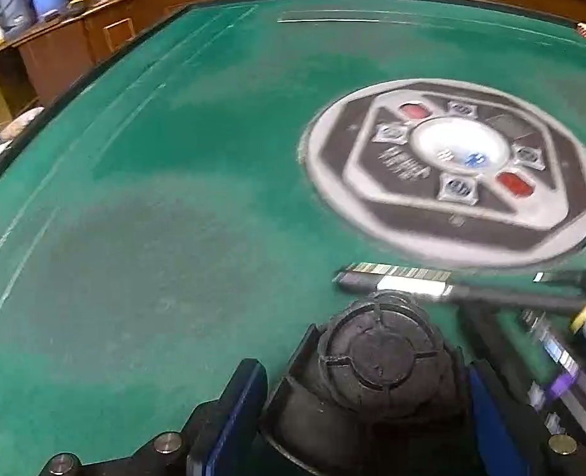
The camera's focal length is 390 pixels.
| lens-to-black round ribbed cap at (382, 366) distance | 10.2 cm |
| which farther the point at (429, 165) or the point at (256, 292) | the point at (429, 165) |
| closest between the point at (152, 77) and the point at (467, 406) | the point at (467, 406) |
